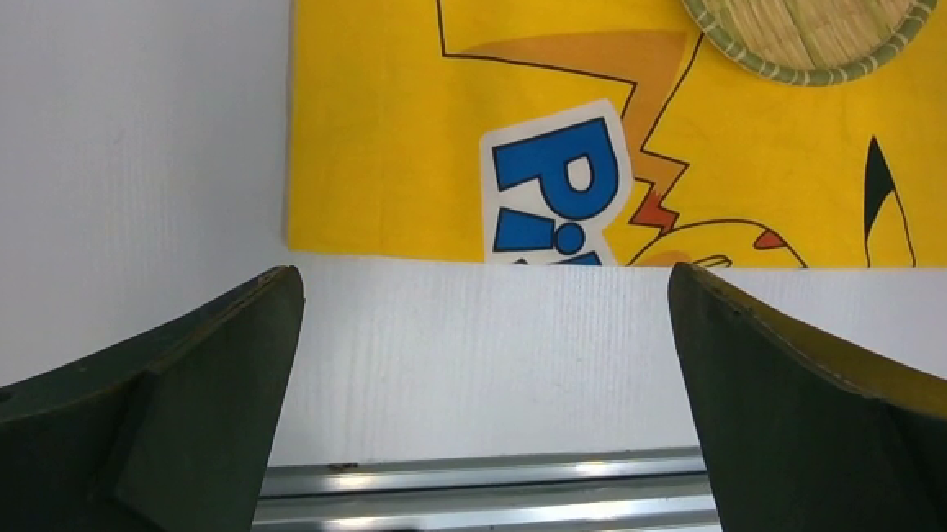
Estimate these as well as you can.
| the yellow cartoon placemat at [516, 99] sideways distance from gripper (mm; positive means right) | +16 |
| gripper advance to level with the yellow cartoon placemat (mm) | 168 |
